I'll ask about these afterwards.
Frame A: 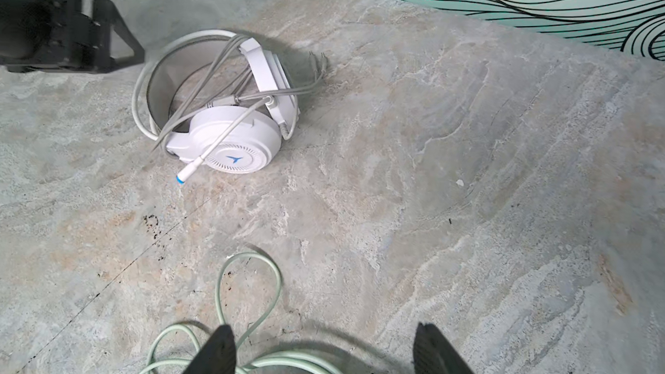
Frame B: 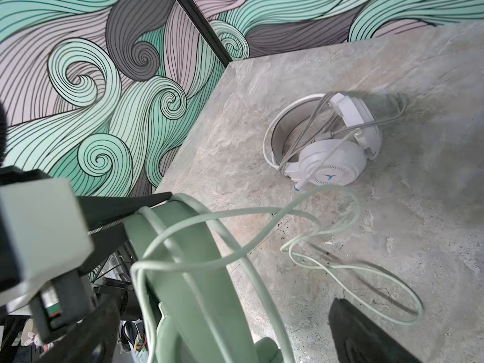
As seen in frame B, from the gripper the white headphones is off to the right.
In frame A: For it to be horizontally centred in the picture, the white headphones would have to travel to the right.
